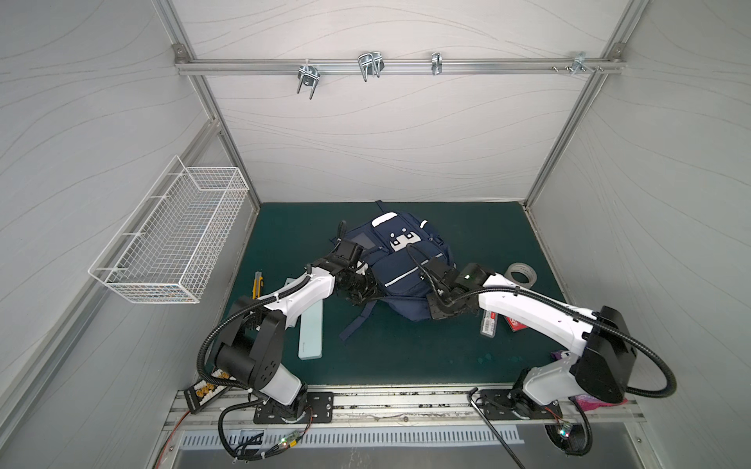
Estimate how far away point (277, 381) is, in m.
0.552
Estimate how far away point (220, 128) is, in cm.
95.3
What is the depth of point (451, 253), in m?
0.973
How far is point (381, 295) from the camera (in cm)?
85.2
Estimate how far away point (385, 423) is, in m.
0.733
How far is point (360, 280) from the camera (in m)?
0.774
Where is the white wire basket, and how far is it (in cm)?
(196, 209), 78.0 cm
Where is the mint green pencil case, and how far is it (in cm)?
(311, 343), 83.9 cm
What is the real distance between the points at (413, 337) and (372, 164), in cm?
65.0
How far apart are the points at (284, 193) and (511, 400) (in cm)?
108.4
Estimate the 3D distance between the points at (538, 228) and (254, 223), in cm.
120.7
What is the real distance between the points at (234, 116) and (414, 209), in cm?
75.8
